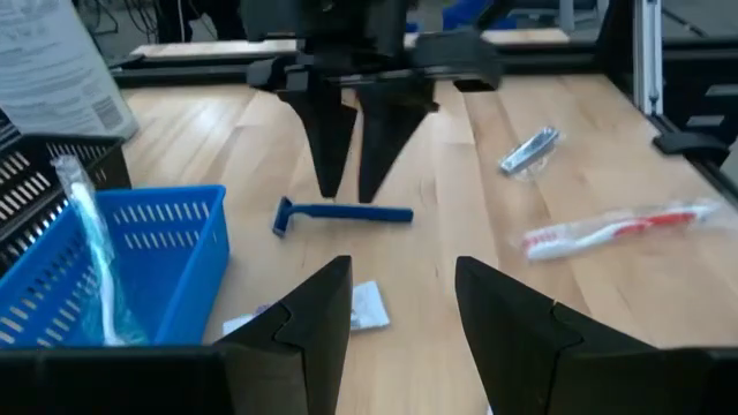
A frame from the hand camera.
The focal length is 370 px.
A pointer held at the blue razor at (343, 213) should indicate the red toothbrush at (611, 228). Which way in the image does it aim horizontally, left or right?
right
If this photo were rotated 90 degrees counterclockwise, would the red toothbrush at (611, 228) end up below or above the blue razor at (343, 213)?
above
